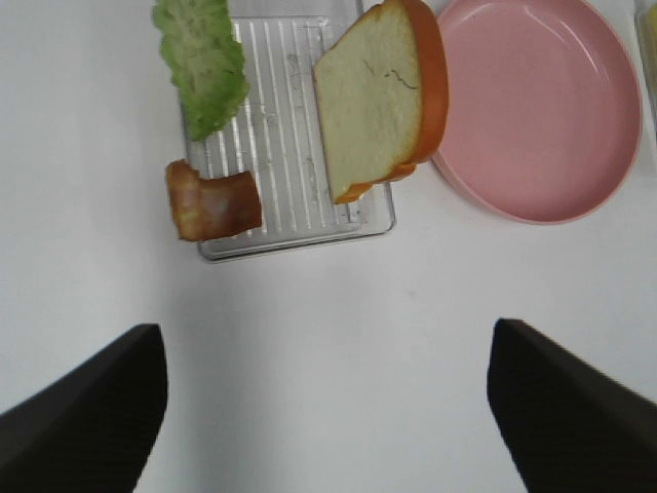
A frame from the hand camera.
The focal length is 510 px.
Prompt: After a vertical flip of this frame, where would the lettuce @ (199, 50) appear: right or left?
A. left
B. right
Response: A

Prompt: With x growing to the right, is centre_x minus the plate @ (541, 139)'s x less than zero?
A. yes
B. no
Response: A

